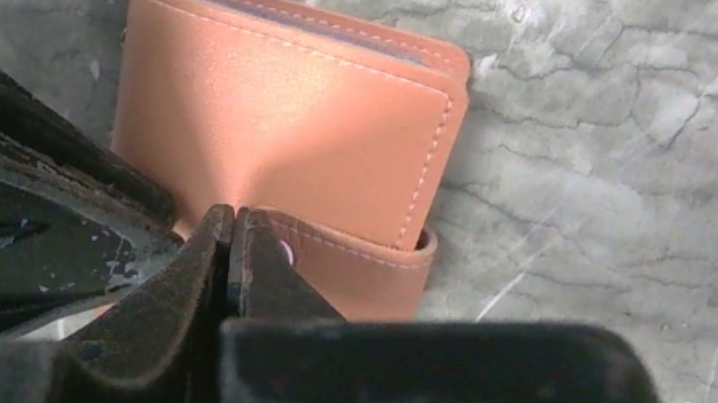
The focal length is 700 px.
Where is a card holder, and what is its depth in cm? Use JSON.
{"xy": [294, 103], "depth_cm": 14.4}
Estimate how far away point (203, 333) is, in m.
0.085
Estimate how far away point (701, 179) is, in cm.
14.0
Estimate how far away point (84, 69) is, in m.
0.181
